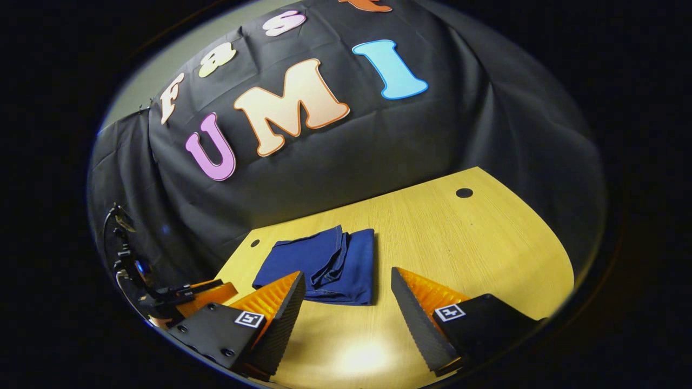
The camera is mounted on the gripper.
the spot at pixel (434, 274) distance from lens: 11 inches
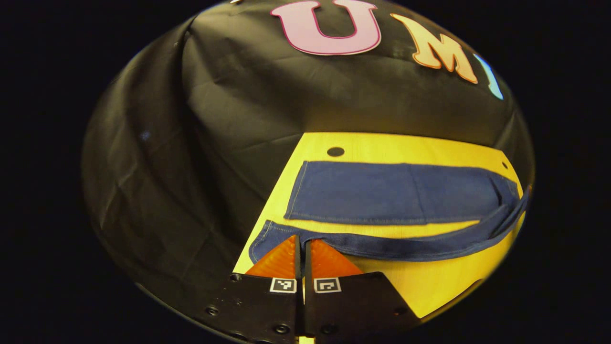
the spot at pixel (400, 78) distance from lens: 6 inches
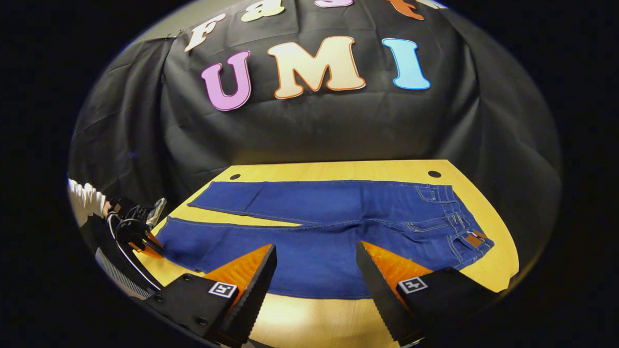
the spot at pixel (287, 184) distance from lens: 22 inches
